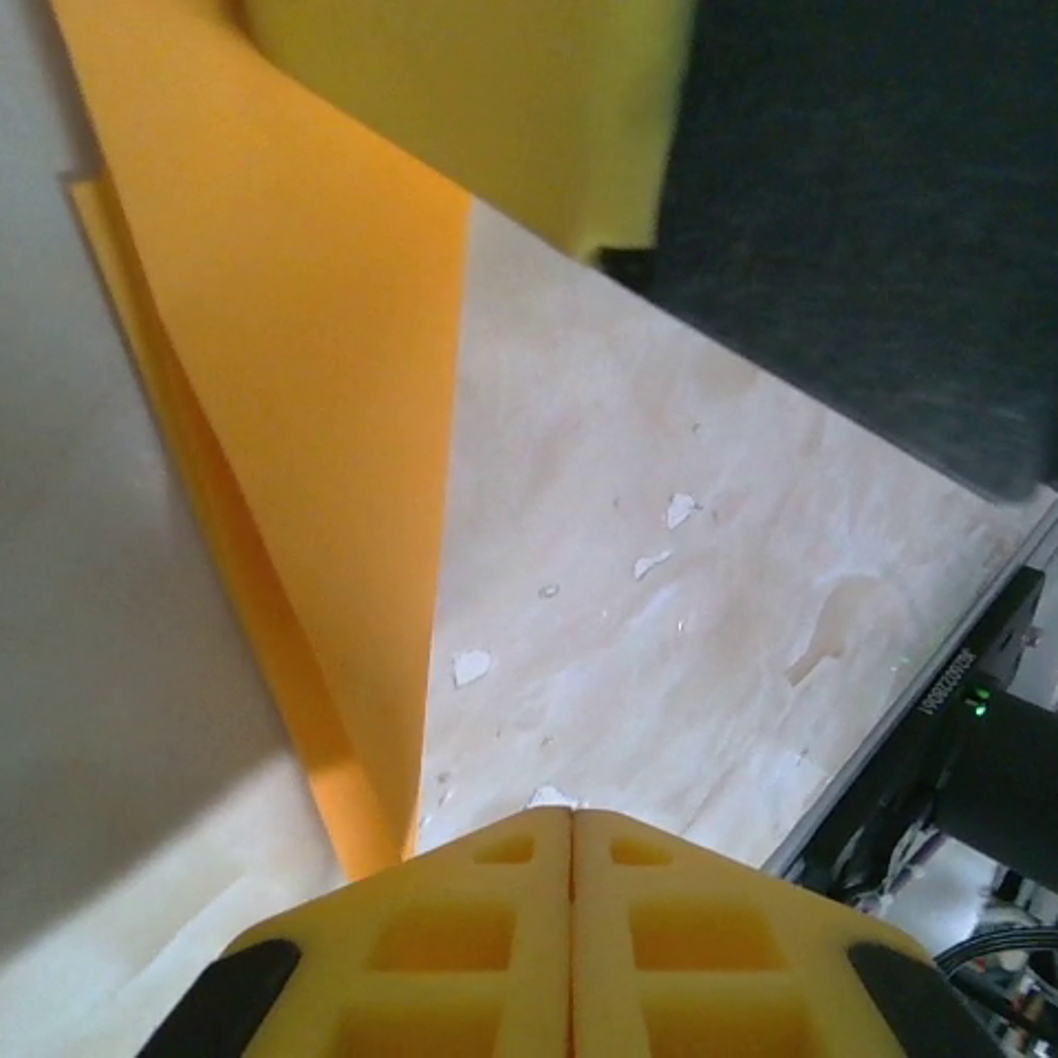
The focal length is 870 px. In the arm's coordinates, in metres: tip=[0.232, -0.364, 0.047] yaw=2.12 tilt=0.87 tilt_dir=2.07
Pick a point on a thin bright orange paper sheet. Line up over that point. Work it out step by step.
Thin bright orange paper sheet: at (278, 252)
Where the gripper would land: (397, 734)
Offset right in the picture ~ -0.007 m
Offset up in the picture ~ 0.061 m
Picture right, in the arm's axes = (cos(yaw), sin(yaw)) = (cos(2.12), sin(2.12)) = (-0.522, 0.853)
Picture up, in the arm's axes = (-sin(yaw), cos(yaw)) = (-0.853, -0.522)
Move = offset right * picture right + offset up * picture up = -0.007 * (-0.522, 0.853) + 0.061 * (-0.853, -0.522) = (-0.048, -0.038) m
Goal = tip + move = (0.232, -0.364) + (-0.048, -0.038) = (0.184, -0.402) m
Distance to move = sqrt((-0.048)**2 + (-0.038)**2) = 0.061 m
Already lined up (within 0.02 m)? 0.061 >= 0.02, so no
